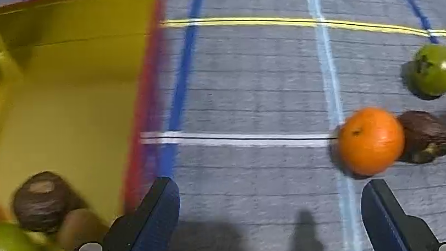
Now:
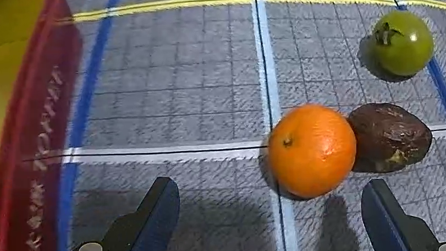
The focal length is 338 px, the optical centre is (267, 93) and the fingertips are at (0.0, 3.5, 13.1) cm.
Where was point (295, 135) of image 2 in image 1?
[363, 127]
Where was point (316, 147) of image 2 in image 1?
[377, 137]
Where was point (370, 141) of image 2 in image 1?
[412, 136]
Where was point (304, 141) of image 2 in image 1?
[369, 131]
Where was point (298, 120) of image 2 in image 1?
[364, 116]
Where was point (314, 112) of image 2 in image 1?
[374, 112]
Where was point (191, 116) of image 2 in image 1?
[273, 112]
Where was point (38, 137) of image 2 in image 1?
[149, 120]
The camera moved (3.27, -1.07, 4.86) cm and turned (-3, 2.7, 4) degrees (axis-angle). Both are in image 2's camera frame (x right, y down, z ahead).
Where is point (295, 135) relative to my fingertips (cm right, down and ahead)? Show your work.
Match in image 1: (363, 127)
Lens distortion: too large to triangulate
Depth ≈ 12.8 cm
Right of the camera = (x − centre x) × depth / focal length = (295 − 267) × 12.8 / 338 = 1.1 cm
Down from the camera = (y − centre y) × depth / focal length = (135 − 93) × 12.8 / 338 = 1.6 cm
Offset = (right, down, depth) − fingertips = (1.1, 1.6, 12.8) − (0.0, 3.5, 13.1) = (1.1, -1.9, -0.3) cm
Is that point where the fingertips would close? no
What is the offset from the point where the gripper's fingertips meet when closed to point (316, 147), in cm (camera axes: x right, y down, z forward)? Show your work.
Match in image 1: (377, 137)
Lens distortion: too large to triangulate
Depth ≈ 12.5 cm
Right of the camera = (x − centre x) × depth / focal length = (316 − 267) × 12.5 / 338 = 1.8 cm
Down from the camera = (y − centre y) × depth / focal length = (147 − 93) × 12.5 / 338 = 2.0 cm
Offset = (right, down, depth) − fingertips = (1.8, 2.0, 12.5) − (0.0, 3.5, 13.1) = (1.8, -1.5, -0.6) cm
Is that point where the fingertips would close? maybe
